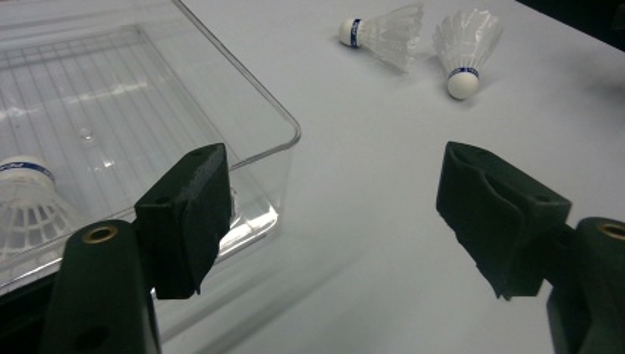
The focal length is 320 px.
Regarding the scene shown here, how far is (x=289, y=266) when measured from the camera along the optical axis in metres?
0.180

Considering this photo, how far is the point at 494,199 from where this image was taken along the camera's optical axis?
0.079 metres

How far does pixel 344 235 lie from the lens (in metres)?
0.198

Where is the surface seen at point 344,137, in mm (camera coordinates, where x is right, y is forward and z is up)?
(25, 253, 31)

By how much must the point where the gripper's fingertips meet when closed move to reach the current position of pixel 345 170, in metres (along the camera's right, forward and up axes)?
(0.019, 0.124, 0.000)

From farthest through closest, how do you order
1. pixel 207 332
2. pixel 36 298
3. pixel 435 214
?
pixel 435 214 → pixel 207 332 → pixel 36 298

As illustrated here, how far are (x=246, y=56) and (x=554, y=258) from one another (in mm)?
292

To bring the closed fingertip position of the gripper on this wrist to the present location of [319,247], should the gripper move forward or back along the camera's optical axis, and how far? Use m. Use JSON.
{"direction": "forward", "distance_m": 0.083}

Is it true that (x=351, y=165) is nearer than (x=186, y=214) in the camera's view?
No

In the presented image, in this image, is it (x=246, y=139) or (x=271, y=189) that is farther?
(x=246, y=139)

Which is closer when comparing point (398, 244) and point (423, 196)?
point (398, 244)

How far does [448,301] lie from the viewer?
18.2 cm

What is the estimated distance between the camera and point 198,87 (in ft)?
0.865

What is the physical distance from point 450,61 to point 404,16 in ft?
0.207

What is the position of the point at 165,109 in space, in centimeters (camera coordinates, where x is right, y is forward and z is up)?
(-11.1, 24.1, 5.1)

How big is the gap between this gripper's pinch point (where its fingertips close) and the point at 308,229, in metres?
0.097

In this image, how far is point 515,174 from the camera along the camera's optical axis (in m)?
0.083

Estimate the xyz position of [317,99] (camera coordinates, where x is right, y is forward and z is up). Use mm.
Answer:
(4, 279, 68)

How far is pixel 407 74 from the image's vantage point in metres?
0.327

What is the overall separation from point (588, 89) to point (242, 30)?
1.314 ft

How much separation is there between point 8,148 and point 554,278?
11.00 inches

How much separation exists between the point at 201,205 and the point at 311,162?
154mm

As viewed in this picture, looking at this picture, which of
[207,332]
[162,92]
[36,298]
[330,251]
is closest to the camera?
[36,298]

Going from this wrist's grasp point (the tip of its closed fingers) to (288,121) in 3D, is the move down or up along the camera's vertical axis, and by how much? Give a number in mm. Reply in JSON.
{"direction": "up", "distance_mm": 20}

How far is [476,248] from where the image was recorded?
86mm

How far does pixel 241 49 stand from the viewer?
310 mm

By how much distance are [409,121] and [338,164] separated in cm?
8.8
